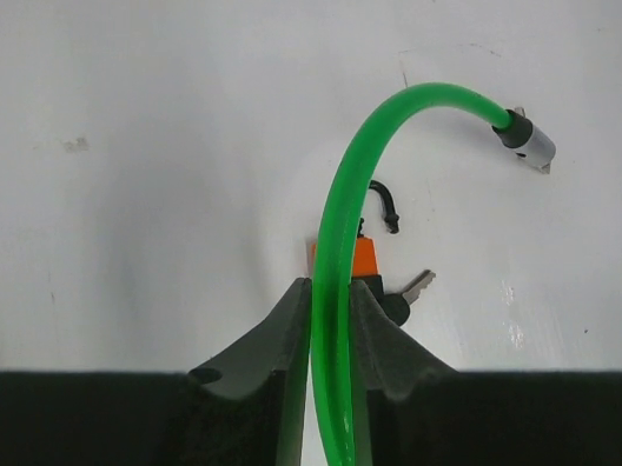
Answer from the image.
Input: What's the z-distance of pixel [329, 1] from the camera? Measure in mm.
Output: 339mm
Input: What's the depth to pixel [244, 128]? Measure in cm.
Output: 32.6cm
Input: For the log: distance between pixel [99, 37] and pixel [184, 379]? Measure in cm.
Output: 35.4cm
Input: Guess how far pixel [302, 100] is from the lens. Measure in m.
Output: 0.330m
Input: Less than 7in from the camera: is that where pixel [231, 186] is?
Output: No
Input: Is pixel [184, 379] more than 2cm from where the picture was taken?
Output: Yes
